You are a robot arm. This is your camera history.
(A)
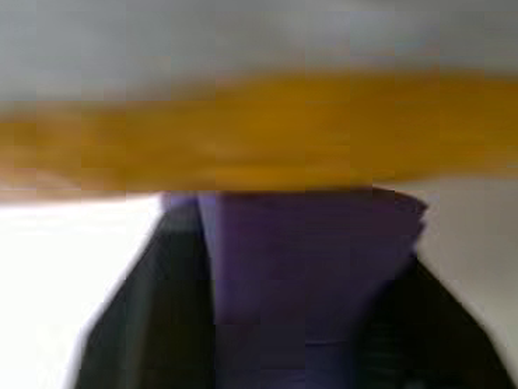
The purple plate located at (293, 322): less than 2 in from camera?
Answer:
no
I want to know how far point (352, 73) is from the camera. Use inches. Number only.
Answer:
2.8
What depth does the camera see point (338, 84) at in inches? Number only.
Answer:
2.8
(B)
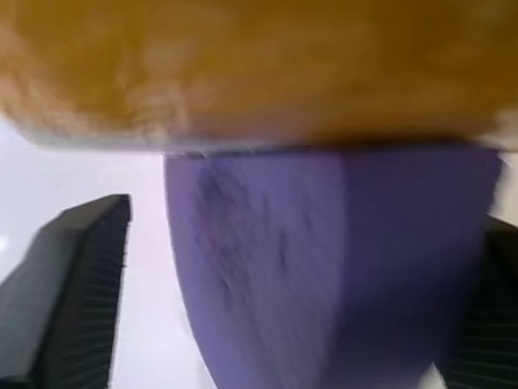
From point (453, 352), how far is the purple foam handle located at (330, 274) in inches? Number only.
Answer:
1.1
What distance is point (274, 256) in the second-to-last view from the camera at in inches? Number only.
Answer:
2.5
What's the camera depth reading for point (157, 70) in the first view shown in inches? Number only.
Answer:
2.8
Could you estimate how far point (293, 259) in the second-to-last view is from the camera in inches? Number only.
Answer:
2.5
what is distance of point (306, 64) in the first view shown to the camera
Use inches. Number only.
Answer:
2.7
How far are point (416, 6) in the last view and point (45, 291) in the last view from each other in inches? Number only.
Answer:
2.2
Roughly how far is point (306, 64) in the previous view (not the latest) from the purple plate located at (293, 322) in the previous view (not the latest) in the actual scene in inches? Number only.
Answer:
1.3
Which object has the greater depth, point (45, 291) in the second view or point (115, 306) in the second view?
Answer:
point (115, 306) in the second view
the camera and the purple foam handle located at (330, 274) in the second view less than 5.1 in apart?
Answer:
yes
